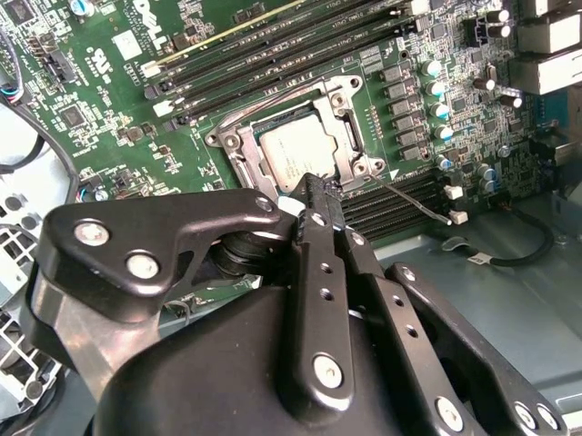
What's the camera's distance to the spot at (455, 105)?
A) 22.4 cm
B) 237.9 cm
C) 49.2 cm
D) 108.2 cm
A)
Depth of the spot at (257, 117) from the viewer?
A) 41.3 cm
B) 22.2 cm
B)
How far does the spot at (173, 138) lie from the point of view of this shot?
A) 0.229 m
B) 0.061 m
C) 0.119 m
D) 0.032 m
A)
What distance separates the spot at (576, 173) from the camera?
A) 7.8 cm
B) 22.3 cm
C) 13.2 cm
B)
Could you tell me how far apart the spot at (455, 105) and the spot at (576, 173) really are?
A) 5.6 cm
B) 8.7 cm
B)
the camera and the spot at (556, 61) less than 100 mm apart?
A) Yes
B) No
B)
